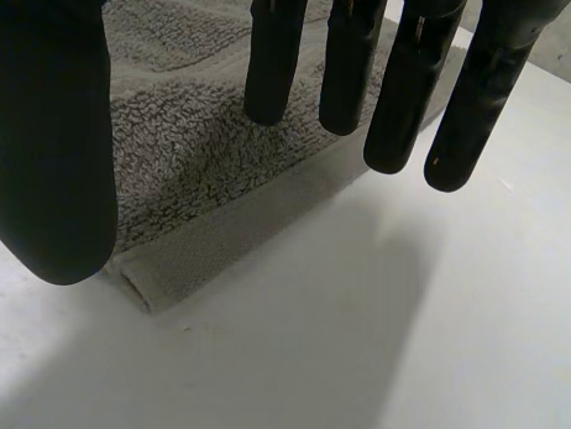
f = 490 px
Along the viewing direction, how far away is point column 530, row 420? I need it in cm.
14.6 cm
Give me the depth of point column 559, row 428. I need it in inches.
5.8 in
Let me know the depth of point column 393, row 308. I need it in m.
0.160 m
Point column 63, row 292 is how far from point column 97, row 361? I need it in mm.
21 mm
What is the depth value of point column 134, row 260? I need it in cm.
13.3 cm
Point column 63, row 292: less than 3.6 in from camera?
Nope
